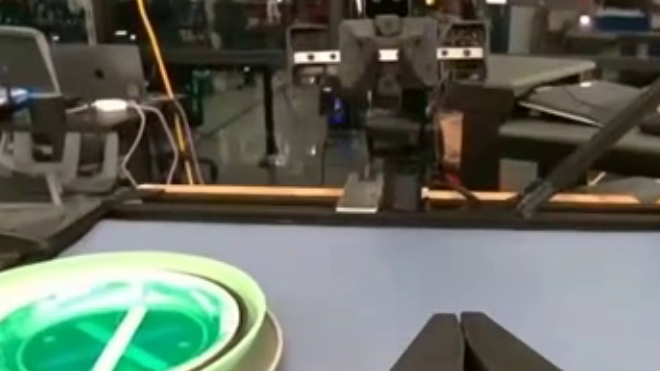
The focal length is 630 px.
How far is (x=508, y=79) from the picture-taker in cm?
112.6

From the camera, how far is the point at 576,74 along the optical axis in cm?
137.2

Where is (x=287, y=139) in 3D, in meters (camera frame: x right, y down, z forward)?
(-0.235, -0.263, 3.722)

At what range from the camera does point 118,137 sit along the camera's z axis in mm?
2343

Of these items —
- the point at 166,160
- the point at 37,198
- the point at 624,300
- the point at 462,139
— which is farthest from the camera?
the point at 37,198

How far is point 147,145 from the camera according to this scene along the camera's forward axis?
2353mm

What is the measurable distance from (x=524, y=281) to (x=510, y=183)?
1.875 ft

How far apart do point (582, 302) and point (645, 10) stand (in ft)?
11.630

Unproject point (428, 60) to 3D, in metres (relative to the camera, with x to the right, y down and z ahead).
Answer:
(0.089, -0.111, 0.557)

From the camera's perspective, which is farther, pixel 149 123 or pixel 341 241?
pixel 149 123

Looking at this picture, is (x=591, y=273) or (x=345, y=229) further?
(x=345, y=229)

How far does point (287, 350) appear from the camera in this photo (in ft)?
1.563

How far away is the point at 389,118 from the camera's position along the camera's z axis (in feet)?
2.388

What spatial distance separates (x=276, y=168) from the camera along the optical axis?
3551 millimetres

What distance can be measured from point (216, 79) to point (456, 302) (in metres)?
3.461

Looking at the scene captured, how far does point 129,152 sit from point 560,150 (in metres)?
1.655

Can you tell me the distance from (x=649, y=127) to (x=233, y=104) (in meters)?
3.081

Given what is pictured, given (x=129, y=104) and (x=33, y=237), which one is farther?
(x=129, y=104)

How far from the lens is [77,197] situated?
310.8 cm

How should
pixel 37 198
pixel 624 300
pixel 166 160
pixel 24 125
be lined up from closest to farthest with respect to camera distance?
pixel 624 300 < pixel 24 125 < pixel 166 160 < pixel 37 198

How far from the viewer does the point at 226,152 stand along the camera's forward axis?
386.4 centimetres

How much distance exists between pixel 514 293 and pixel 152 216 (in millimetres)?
456

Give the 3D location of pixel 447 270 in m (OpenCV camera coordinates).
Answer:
(0.121, 0.087, 0.625)
